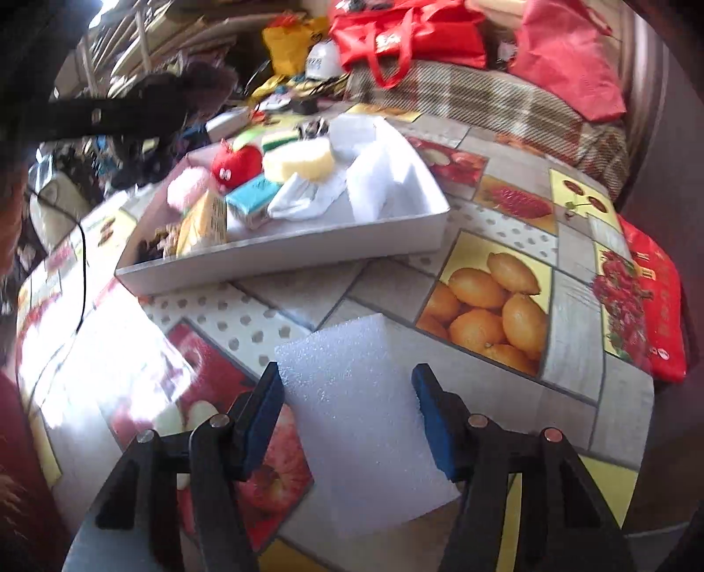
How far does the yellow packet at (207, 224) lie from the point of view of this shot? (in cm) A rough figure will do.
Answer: 19 cm or so.
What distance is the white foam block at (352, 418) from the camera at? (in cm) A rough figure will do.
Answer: 10 cm or so.
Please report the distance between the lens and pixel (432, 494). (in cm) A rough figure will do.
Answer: The camera is 8 cm from pixel (432, 494).
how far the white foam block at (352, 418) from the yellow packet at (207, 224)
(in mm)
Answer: About 183 mm apart.
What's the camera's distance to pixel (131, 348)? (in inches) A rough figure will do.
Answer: Roughly 7 in from the viewpoint.
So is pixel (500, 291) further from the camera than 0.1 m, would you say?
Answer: Yes.
